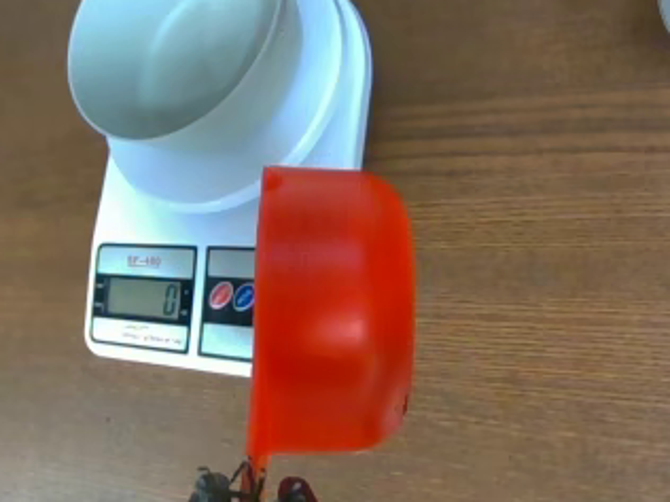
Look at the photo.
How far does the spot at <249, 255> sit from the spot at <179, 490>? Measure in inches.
5.1 in
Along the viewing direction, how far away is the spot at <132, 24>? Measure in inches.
13.9 in
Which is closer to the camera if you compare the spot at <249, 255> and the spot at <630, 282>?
The spot at <630, 282>
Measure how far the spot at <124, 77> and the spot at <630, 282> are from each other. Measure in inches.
10.2 in
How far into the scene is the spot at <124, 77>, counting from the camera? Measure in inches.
13.8 in
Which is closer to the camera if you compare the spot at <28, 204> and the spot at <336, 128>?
The spot at <336, 128>
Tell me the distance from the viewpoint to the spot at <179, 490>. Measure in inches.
13.8 in
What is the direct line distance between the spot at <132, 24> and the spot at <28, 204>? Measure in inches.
6.3 in
